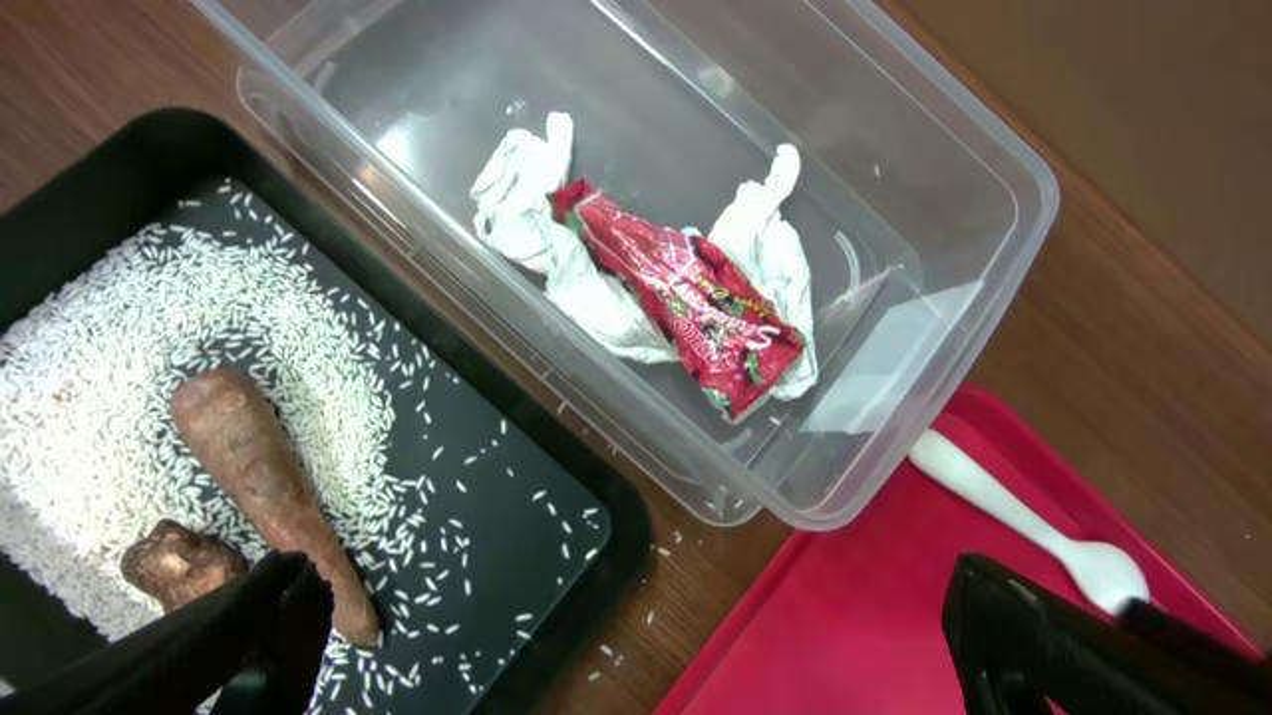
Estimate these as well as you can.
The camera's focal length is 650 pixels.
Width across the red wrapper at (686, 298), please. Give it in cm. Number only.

4.7

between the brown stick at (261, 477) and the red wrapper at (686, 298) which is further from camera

red wrapper

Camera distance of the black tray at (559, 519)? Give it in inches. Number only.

11.6

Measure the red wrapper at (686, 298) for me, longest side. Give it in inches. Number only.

5.1

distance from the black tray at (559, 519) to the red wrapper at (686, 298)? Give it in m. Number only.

0.117

